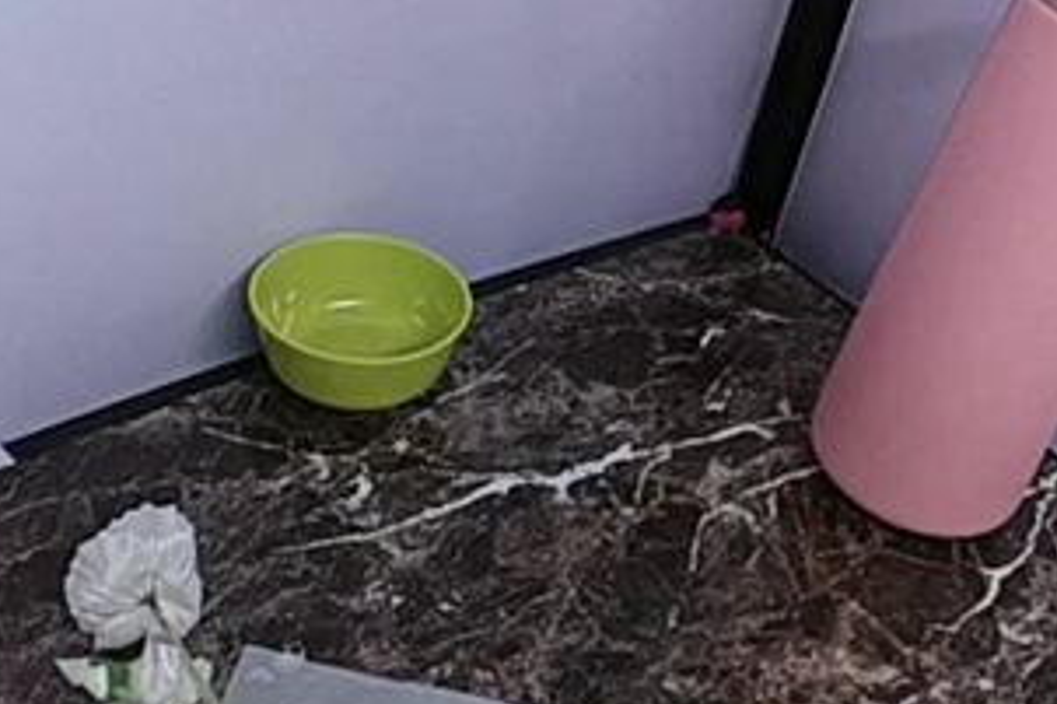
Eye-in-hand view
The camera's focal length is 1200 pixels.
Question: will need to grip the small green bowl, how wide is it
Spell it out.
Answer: eleven centimetres

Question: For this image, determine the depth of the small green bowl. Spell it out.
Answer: sixty-two centimetres

